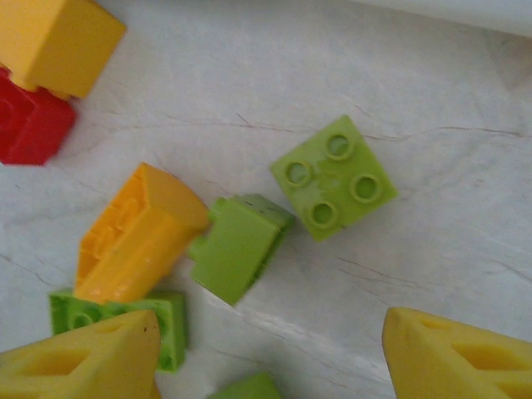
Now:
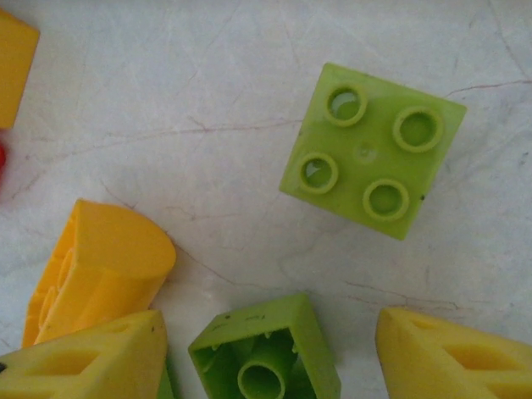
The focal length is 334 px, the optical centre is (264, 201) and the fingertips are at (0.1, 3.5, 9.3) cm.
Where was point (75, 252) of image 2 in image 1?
[146, 198]
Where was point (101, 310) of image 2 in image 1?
[154, 248]
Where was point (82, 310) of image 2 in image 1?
[142, 244]
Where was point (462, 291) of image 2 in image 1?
[423, 274]
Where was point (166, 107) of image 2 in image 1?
[220, 103]
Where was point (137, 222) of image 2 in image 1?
[183, 188]
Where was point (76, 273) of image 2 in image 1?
[148, 213]
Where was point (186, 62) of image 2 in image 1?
[243, 72]
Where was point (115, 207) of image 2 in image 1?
[167, 174]
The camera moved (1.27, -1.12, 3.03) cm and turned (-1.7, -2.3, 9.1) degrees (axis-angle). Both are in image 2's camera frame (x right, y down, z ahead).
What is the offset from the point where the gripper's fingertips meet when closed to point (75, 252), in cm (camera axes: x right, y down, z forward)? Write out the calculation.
Same point in image 1: (146, 198)
Lens distortion: small
With the camera's turn undone = (146, 198) rotated by (1.7, 2.3, -9.1) degrees = (161, 206)
Parallax in x = 161 - 75 = 86 px
Pixels from centre = 161 - 264 = -103 px
Depth = (focal length · move right - pixels from centre · move ahead) / parallax = (334 · 1.27 - (-103) · 3.03) / 86 = (424.18 - (-312.09)) / 86 = 736.27 / 86 = 8.6 cm
Right of the camera = (x - centre x) · depth / focal length = (75 - 264) · 8.6 / 334 = -4.9 cm
Down from the camera = (y - centre y) · depth / focal length = (252 - 201) · 8.6 / 334 = 1.3 cm
Offset = (right, down, depth) - fingertips = (-4.9, 1.3, 8.6) - (0.1, 3.5, 9.3) = (-5.0, -2.2, -0.7) cm
Would the fingertips close on that exact spot? no
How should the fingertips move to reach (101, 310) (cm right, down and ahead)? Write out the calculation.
Same point in image 1: (154, 248)
Lens distortion: small
With the camera's turn undone = (154, 248) rotated by (1.7, 2.3, -9.1) degrees = (177, 253)
Parallax in x = 177 - 101 = 76 px
Pixels from centre = 177 - 264 = -87 px
Depth = (focal length · move right - pixels from centre · move ahead) / parallax = (334 · 1.27 - (-87) · 3.03) / 76 = (424.18 - (-263.61)) / 76 = 687.79 / 76 = 9.0 cm
Right of the camera = (x - centre x) · depth / focal length = (101 - 264) · 9.0 / 334 = -4.4 cm
Down from the camera = (y - centre y) · depth / focal length = (310 - 201) · 9.0 / 334 = 2.9 cm
Offset = (right, down, depth) - fingertips = (-4.4, 2.9, 9.0) - (0.1, 3.5, 9.3) = (-4.5, -0.6, -0.3) cm
Would the fingertips close on that exact spot? maybe
